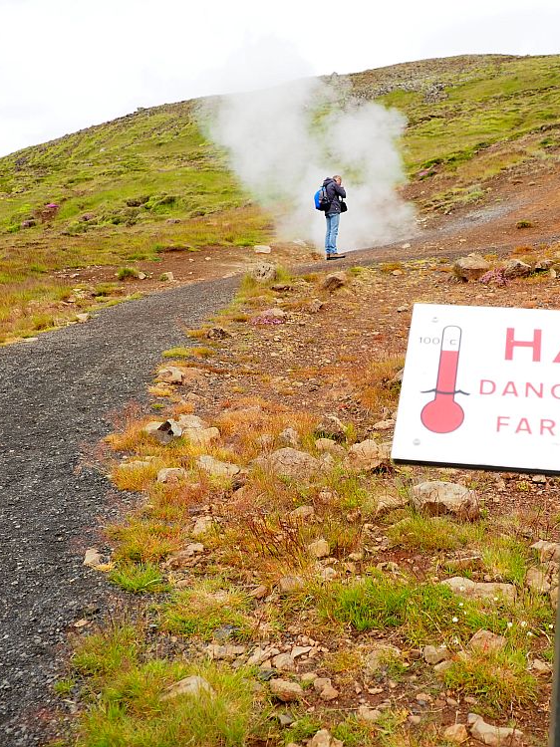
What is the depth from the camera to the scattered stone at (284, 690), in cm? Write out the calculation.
Edge pixels: (268, 687), (303, 695)
True size across the view ≈ 19.4 cm
Apparent size = √((303 − 268)² + (695 − 687)²) = 36 px
Focal length ≈ 580 px
Distance from the camera = focal length × true size / apparent size = 580 × 19.4 / 36 = 312.6 cm
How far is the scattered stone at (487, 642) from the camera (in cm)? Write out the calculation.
Edge pixels: (469, 641), (506, 641)
True size across the view ≈ 21.5 cm
Apparent size = 506 − 469 = 37 px
Distance from the camera = focal length × true size / apparent size = 580 × 21.5 / 37 = 337.0 cm
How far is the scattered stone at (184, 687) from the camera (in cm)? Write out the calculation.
Edge pixels: (162, 696), (214, 692)
True size across the view ≈ 27.4 cm
Apparent size = √((214 − 162)² + (696 − 692)²) = 52 px
Distance from the camera = focal length × true size / apparent size = 580 × 27.4 / 52 = 305.6 cm
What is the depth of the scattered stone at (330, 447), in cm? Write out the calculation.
Edge pixels: (315, 442), (345, 452)
True size across the view ≈ 34.3 cm
Apparent size = √((345 − 315)² + (452 − 442)²) = 32 px
Distance from the camera = focal length × true size / apparent size = 580 × 34.3 / 32 = 621.7 cm
